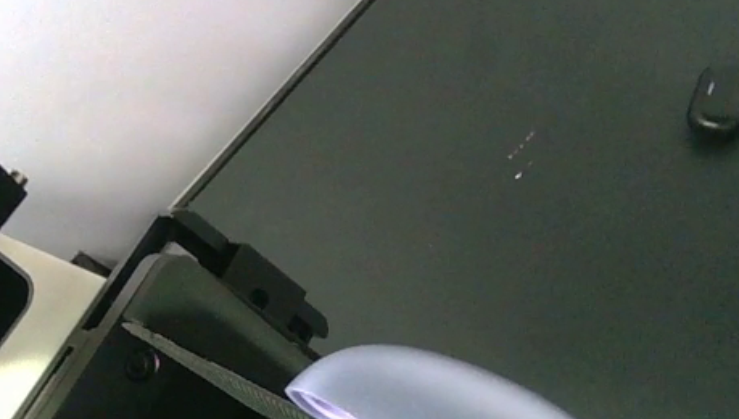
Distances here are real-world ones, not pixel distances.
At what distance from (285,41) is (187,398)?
65.2 centimetres

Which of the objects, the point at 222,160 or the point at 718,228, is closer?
the point at 718,228

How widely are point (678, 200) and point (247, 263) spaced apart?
401 mm

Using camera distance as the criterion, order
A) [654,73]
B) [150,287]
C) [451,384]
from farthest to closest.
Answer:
[654,73], [150,287], [451,384]

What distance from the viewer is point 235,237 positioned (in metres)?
0.659

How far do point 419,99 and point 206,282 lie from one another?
50.8 centimetres

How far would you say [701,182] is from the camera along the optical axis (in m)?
0.501

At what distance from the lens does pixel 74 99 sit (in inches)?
25.31

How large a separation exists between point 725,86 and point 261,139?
0.421m

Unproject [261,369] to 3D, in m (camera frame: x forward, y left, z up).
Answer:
(0.155, 0.024, -0.035)

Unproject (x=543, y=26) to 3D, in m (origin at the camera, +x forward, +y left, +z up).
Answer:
(0.633, -0.157, 0.166)

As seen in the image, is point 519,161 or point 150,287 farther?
point 519,161

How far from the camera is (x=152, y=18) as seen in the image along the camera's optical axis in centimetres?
65.8

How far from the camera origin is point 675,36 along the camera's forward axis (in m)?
0.569

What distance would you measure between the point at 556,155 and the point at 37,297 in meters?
0.462

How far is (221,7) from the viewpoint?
701 mm

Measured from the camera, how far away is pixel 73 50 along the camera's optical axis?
2.041ft

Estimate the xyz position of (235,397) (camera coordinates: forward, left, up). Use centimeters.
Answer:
(15.2, 2.9, -4.1)

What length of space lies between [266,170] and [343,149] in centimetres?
8.5

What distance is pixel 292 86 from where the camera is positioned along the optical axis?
2.415 feet

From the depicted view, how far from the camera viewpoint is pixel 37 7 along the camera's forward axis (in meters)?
0.585

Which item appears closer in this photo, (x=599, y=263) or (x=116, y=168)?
(x=599, y=263)

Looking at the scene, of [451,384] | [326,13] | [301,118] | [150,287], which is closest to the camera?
[451,384]
